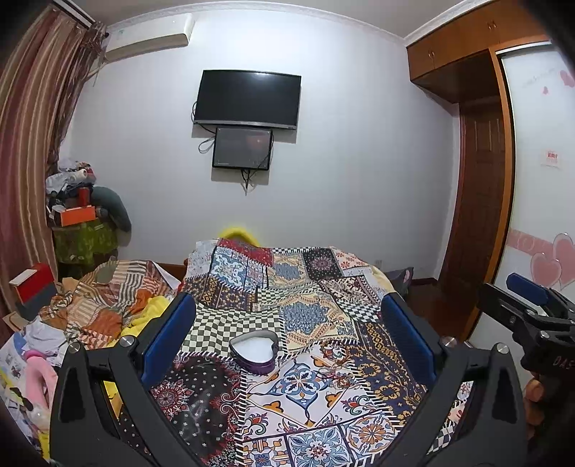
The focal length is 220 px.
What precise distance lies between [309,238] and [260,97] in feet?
3.644

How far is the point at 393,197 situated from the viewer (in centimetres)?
172.3

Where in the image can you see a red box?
(34, 287)

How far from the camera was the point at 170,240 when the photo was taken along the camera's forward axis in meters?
1.525

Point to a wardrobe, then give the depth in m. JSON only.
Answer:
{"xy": [478, 216], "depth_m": 1.421}

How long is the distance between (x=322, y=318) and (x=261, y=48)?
6.006 feet

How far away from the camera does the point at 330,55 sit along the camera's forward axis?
1.353 meters

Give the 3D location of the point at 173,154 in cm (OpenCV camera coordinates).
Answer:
(-83.2, -55.9, 138.2)

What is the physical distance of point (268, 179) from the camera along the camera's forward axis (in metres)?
1.544

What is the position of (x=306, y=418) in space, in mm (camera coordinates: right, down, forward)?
(23, 247, 215)

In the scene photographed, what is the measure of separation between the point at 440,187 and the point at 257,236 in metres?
1.810

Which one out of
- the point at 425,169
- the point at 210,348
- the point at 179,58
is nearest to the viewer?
the point at 210,348

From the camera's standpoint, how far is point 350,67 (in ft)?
4.595

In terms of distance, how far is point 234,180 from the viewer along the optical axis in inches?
59.36

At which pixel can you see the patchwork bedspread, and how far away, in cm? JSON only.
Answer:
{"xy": [323, 413], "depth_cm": 22.3}

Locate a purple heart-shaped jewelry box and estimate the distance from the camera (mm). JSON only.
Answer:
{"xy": [253, 352], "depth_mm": 381}

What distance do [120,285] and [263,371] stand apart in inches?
34.35

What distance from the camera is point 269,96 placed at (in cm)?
133.0

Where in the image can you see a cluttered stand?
(83, 230)

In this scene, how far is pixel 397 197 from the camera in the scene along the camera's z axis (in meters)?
1.729

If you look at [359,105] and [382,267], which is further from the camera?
[382,267]
